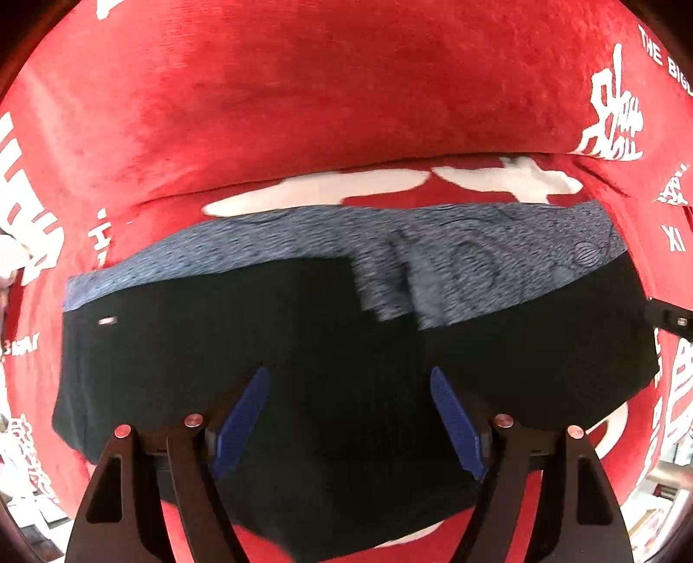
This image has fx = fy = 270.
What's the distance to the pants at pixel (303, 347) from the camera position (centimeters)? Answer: 14.1 cm
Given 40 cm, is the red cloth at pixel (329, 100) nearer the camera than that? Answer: yes
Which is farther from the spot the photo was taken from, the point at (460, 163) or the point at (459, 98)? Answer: the point at (460, 163)
